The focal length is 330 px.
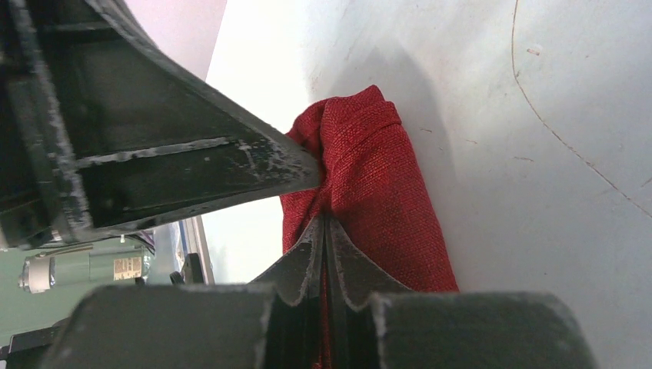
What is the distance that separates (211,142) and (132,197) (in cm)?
3.2

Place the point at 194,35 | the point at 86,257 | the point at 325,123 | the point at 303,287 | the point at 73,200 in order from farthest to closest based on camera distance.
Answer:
1. the point at 86,257
2. the point at 194,35
3. the point at 325,123
4. the point at 73,200
5. the point at 303,287

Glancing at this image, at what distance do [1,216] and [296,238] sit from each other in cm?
9.6

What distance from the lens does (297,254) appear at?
9.8 centimetres

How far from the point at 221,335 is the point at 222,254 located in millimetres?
291

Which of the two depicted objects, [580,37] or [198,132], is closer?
[580,37]

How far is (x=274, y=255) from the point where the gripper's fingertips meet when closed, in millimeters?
82

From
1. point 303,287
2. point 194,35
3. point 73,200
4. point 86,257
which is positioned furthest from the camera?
point 86,257

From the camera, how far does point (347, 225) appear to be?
0.125 meters

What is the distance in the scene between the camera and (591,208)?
7.7 centimetres

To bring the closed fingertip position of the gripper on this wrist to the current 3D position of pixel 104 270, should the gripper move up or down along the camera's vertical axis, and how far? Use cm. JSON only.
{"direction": "down", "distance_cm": 15.9}

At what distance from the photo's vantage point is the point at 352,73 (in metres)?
0.150

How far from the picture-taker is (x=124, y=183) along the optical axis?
11.1cm

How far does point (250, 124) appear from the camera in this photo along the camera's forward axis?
120 millimetres

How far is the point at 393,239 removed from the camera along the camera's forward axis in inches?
4.40

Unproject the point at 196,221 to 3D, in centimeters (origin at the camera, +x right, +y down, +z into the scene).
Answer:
(-15.2, 4.2, 38.0)

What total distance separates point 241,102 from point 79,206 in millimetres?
178

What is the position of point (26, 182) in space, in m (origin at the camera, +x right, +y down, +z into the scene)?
(-0.087, -0.001, 0.094)

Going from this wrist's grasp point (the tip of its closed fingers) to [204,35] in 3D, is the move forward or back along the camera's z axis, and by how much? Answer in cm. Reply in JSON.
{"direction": "forward", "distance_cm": 23.6}

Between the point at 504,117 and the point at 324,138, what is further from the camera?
the point at 324,138

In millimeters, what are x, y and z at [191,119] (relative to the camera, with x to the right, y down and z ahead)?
(-47, -22, 114)

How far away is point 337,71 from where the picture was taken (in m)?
0.159

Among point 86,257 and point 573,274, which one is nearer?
point 573,274

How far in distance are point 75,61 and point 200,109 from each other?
0.123 feet

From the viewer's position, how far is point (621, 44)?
73mm

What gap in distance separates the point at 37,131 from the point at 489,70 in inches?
5.15

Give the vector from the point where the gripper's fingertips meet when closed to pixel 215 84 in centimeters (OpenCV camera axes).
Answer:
(-10.7, -11.2, 16.7)
